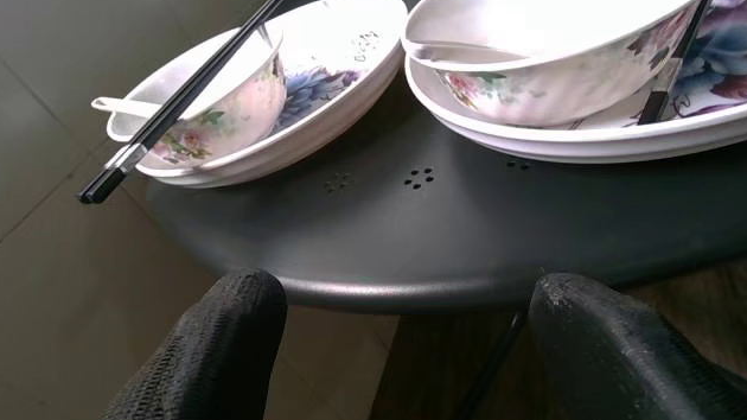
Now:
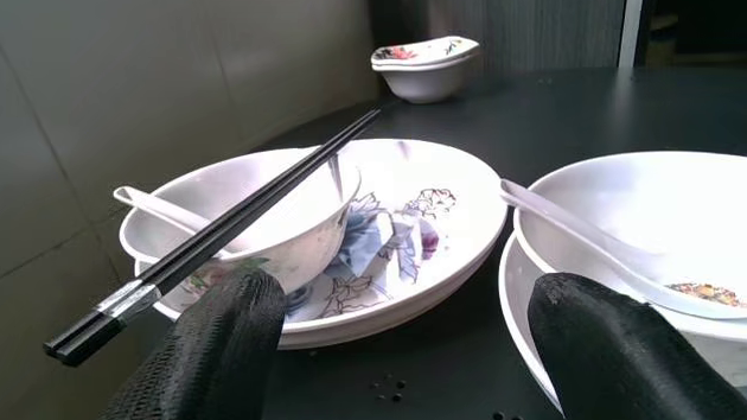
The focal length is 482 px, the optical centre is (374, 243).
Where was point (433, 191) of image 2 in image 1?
[361, 37]
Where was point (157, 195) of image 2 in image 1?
[129, 98]
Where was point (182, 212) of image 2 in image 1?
[152, 107]
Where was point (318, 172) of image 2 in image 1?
[251, 39]
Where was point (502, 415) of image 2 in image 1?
[417, 170]
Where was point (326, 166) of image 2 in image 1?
[257, 33]
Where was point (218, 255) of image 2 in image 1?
[182, 117]
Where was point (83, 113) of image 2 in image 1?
[45, 55]
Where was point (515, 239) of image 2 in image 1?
[403, 37]
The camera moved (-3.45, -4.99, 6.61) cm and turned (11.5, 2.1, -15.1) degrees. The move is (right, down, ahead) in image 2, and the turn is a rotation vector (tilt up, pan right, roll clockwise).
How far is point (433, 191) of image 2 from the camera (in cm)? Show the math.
In image 1: (361, 37)
Lens distortion: small
Corrected for the turn = (361, 37) rotated by (-11.5, -2.1, 15.1) degrees = (383, 144)
Parallax in x = 383 - 433 = -50 px
Pixels from centre = 383 - 374 = 9 px
Depth = (focal length * move right - pixels from centre * move ahead) / parallax = (482 * (-3.45) - 9 * 6.61) / (-50) = (-1662.9 - 59.49) / (-50) = -1722.39 / (-50) = 34.4 cm
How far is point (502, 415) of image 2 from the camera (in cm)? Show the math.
In image 1: (417, 170)
Lens distortion: small
Corrected for the turn = (417, 170) rotated by (-11.5, -2.1, 15.1) degrees = (404, 278)
Parallax in y = 278 - 415 = -137 px
Pixels from centre = 278 - 243 = 35 px
Depth = (focal length * move down - pixels from centre * move ahead) / parallax = (482 * (-4.99) - 35 * 6.61) / (-137) = (-2405.18 - 231.35) / (-137) = -2636.53 / (-137) = 19.2 cm
